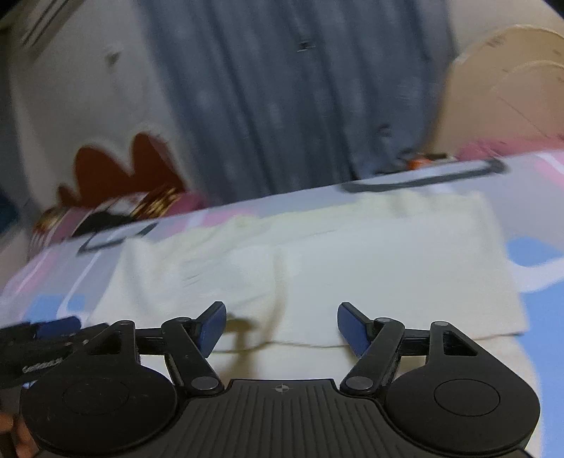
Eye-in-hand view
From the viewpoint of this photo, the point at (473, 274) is 0.158 m away.
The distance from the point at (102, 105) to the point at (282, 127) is 1.112 m.
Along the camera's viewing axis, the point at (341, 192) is 0.319 m out.
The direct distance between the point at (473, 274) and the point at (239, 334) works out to 0.185 m.
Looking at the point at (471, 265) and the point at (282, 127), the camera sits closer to the point at (471, 265).
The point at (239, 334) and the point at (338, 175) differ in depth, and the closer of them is the point at (239, 334).
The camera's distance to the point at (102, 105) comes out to 1.101 m.
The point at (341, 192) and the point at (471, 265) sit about 0.189 m from each other.
